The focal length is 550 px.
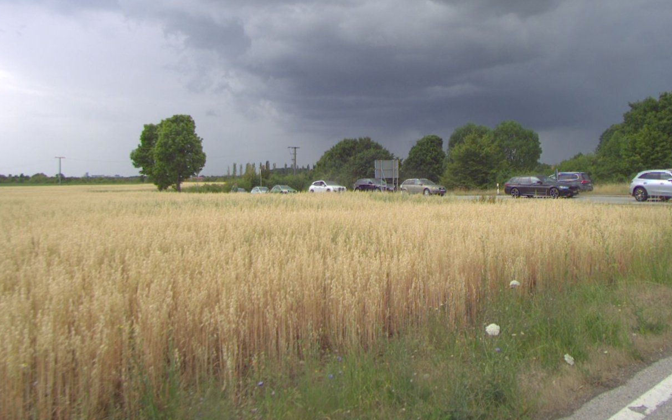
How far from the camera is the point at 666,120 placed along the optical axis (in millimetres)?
55130

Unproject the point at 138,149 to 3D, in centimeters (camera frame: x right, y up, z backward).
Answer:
(-2166, 639, -5969)

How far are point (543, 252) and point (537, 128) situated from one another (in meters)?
61.3

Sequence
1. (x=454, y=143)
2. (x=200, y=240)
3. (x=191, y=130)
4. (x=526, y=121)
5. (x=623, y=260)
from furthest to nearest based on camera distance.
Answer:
(x=454, y=143) > (x=526, y=121) > (x=191, y=130) > (x=623, y=260) > (x=200, y=240)

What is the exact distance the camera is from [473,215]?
9.29m

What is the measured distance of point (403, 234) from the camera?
7127 millimetres

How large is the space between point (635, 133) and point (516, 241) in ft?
188

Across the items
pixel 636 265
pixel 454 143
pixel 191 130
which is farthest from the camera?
pixel 454 143

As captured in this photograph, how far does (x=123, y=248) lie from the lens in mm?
4984

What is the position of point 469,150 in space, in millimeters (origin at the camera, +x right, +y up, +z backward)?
(14071, 6057, -57650)

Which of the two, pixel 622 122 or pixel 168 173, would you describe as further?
pixel 622 122

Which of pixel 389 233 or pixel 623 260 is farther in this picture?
pixel 623 260

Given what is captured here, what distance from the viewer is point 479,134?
230ft

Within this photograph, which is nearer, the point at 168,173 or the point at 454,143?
the point at 168,173

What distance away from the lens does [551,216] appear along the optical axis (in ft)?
29.6

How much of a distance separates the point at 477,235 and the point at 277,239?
2.66m

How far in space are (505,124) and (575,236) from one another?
193 feet

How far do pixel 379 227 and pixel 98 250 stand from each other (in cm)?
377

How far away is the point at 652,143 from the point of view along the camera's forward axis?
5453cm

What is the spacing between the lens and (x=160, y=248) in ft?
17.2

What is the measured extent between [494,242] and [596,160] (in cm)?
5653

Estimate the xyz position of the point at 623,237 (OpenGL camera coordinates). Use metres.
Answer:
(4.46, -0.41, -8.60)

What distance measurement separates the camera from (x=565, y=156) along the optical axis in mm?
58650
